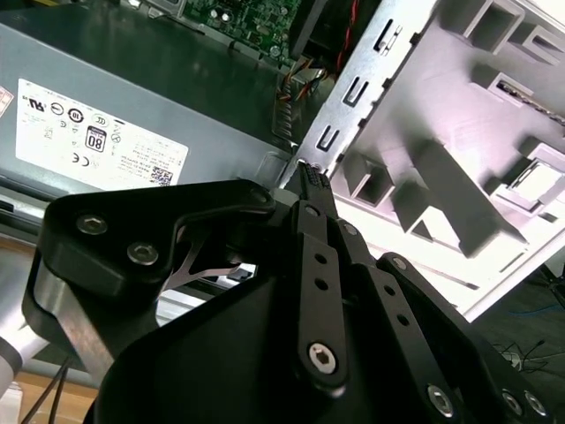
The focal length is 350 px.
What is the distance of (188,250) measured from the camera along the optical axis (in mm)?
103

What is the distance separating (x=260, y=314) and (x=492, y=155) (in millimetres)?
336

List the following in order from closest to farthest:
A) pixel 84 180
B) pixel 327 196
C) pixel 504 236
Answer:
pixel 327 196 < pixel 84 180 < pixel 504 236

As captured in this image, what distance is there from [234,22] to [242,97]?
101mm

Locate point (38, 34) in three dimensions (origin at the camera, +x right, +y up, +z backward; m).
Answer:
(-0.104, 0.075, -0.147)

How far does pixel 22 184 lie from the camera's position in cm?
18.1

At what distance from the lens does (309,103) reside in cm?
22.6

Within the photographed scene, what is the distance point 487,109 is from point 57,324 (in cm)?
34.7

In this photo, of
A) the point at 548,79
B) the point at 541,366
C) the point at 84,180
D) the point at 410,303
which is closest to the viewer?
the point at 410,303

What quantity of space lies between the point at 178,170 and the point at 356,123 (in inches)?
3.51

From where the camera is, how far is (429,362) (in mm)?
72

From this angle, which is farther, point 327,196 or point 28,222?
point 28,222

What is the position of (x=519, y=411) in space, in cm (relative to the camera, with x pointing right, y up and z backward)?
(5.0, -4.2, -7.3)

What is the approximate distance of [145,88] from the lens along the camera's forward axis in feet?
0.50

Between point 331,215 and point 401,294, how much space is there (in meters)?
0.04

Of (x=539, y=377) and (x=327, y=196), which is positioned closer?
(x=327, y=196)

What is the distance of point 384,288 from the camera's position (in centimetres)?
9.5

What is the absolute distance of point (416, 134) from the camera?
0.32m

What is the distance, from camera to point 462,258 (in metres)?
0.42

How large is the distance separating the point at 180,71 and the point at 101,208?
129mm

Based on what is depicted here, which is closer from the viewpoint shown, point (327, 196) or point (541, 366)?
point (327, 196)

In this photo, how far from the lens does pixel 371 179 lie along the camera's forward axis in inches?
13.34

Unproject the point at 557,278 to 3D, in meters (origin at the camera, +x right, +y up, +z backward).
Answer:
(0.899, -0.223, -1.125)
